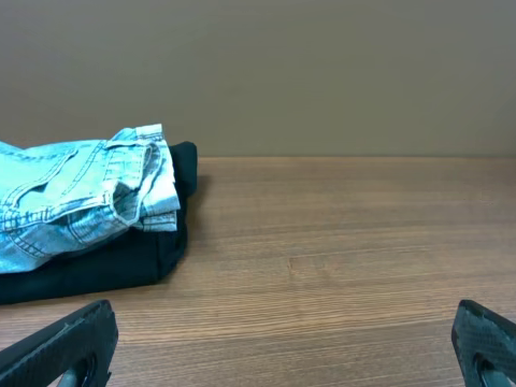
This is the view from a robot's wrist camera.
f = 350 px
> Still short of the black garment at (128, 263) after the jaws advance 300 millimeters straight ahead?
No.
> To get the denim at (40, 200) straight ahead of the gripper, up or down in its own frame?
Down.
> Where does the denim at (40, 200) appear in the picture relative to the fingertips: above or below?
Above.
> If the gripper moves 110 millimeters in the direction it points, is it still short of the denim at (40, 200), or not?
Yes.
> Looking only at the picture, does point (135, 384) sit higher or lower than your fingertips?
Lower.
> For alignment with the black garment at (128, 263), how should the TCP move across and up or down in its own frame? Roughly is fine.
Left: 145 millimeters / down: 125 millimeters.
